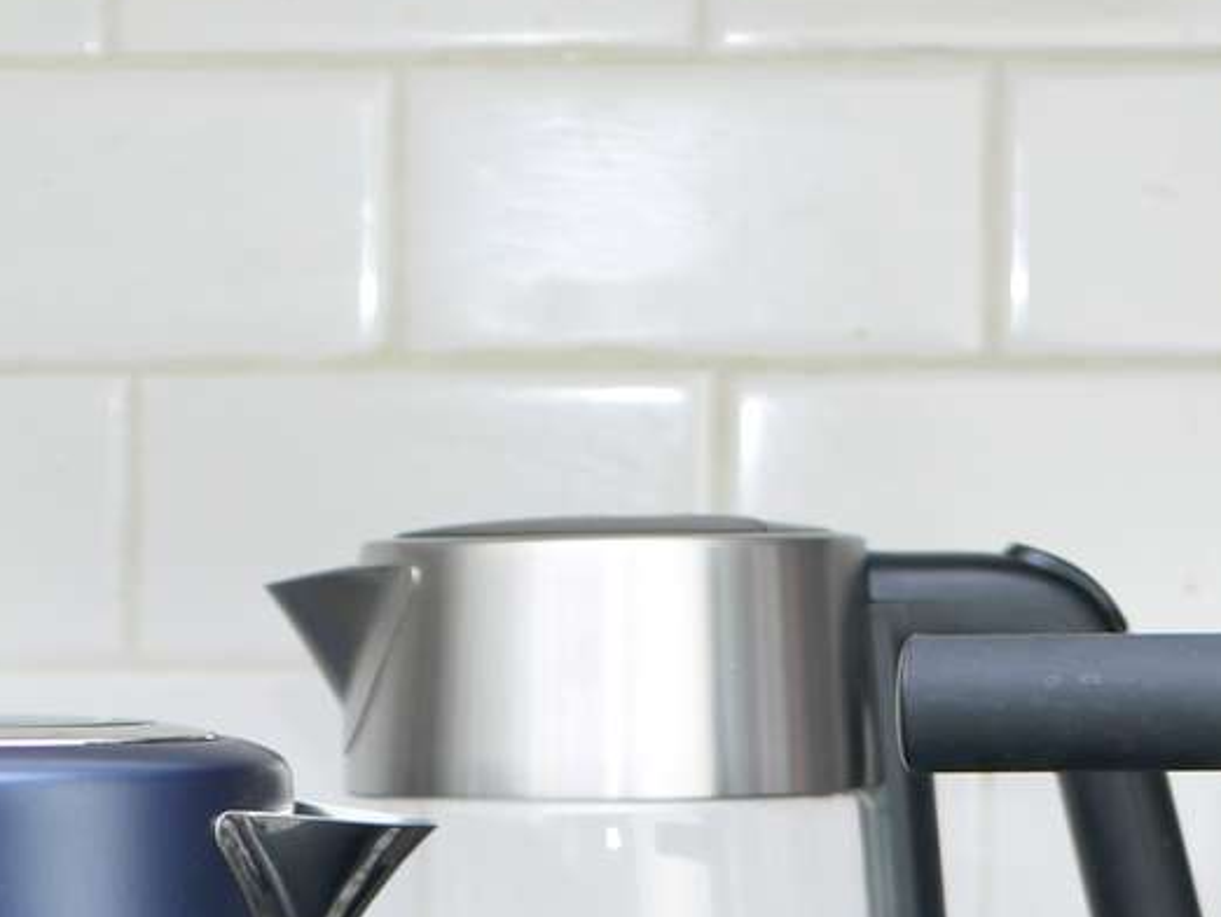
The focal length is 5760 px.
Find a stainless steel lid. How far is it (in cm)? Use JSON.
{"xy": [597, 656], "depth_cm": 119.7}
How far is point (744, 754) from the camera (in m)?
1.204
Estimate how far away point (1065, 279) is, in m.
1.438
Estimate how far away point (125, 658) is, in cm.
146.6
